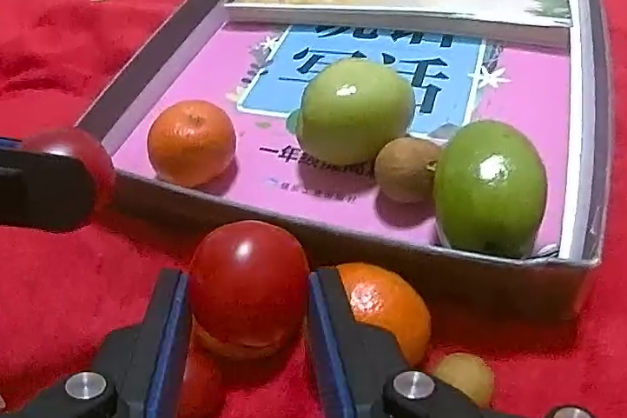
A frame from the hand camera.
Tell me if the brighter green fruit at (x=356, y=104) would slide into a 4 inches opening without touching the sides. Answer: yep
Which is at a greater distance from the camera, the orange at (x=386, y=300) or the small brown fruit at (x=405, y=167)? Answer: the small brown fruit
